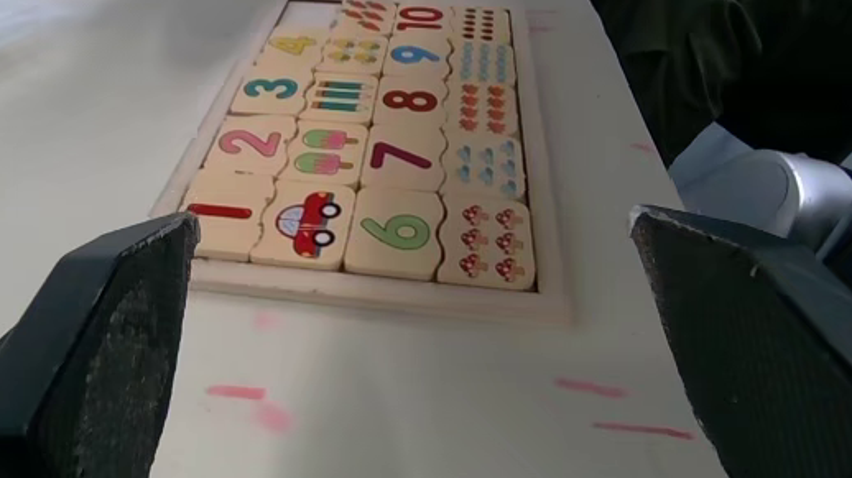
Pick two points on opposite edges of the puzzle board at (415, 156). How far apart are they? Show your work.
True size: about 12.7 cm
Endpoints: (195, 140), (548, 167)
Size in pixels = sqrt((548 - 195)^2 + (167 - 140)^2) = 354 px
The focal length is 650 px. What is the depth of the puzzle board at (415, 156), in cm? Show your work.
Depth = focal length * true size / size in pixels = 650 * 12.7 / 354 = 23.3 cm
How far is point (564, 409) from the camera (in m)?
0.157
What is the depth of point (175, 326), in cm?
9.0
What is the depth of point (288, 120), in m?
0.244
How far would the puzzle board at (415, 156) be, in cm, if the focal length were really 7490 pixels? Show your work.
Depth = focal length * true size / size in pixels = 7490 * 12.7 / 354 = 268.7 cm
